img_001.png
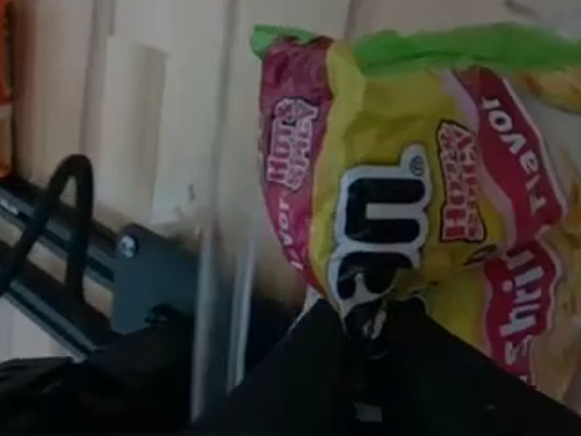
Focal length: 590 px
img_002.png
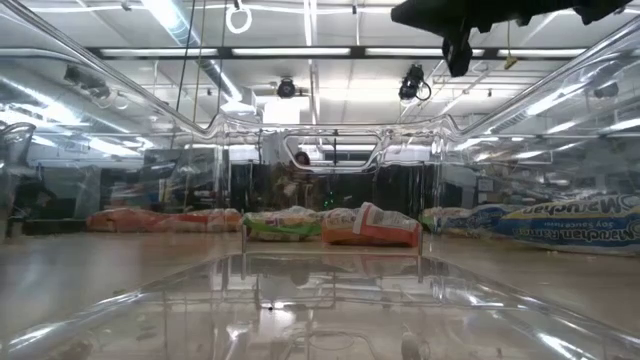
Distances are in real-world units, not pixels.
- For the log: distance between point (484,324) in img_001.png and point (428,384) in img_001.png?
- about 4.3 centimeters
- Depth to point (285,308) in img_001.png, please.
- about 23.6 centimeters
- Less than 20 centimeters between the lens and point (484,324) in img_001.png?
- yes
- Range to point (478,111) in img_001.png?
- about 9.6 centimeters
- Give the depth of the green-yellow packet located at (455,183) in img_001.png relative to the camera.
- about 9.2 centimeters
